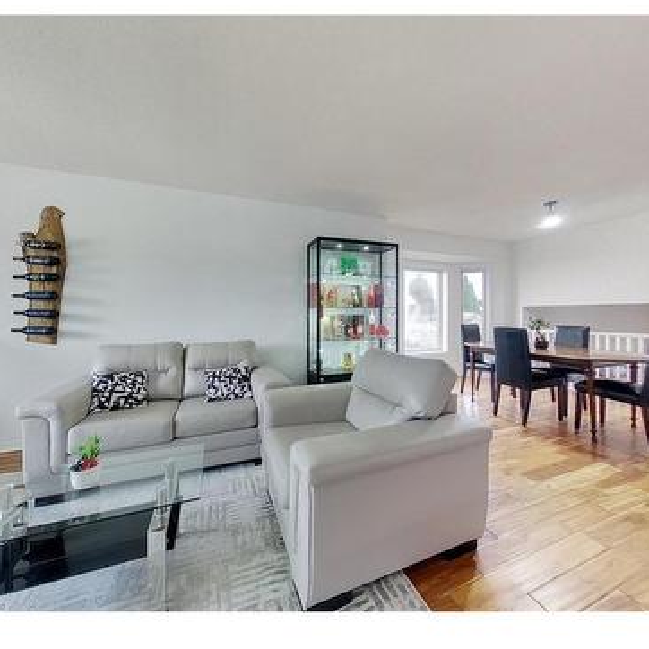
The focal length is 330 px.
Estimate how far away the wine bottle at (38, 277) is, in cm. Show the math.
Opposite edges: (12, 277), (60, 277)
True size ≈ 39.2 cm
Size in the image = 60 − 12 = 48 px
Depth = focal length × true size / size in the image = 330 × 39.2 / 48 = 269.5 cm
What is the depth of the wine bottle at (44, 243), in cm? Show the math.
Opposite edges: (22, 242), (62, 247)
True size ≈ 32.7 cm
Size in the image = √((62 − 22)² + (247 − 242)²) = 40 px
Depth = focal length × true size / size in the image = 330 × 32.7 / 40 = 269.8 cm
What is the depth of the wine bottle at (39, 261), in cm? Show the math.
Opposite edges: (12, 259), (59, 260)
True size ≈ 38.5 cm
Size in the image = √((59 − 12)² + (260 − 259)²) = 47 px
Depth = focal length × true size / size in the image = 330 × 38.5 / 47 = 270.3 cm
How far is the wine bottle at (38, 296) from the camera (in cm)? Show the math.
Opposite edges: (11, 296), (58, 295)
True size ≈ 38.3 cm
Size in the image = √((58 − 11)² + (296 − 295)²) = 47 px
Depth = focal length × true size / size in the image = 330 × 38.3 / 47 = 268.9 cm
